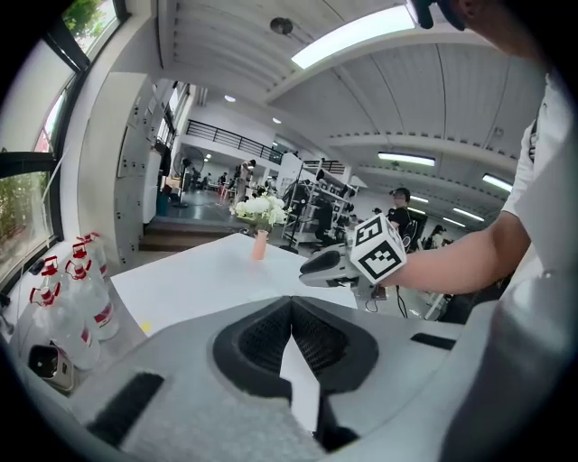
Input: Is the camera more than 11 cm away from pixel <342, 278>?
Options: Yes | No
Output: Yes
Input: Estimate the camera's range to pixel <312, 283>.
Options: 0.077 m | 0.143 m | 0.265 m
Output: 0.265 m
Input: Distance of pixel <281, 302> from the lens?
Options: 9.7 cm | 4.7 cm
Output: 9.7 cm
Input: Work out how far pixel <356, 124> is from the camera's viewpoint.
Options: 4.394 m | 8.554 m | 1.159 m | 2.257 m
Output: 2.257 m
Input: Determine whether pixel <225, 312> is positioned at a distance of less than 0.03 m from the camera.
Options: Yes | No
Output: No
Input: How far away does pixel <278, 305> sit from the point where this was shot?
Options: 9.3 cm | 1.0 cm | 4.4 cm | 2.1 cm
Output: 9.3 cm
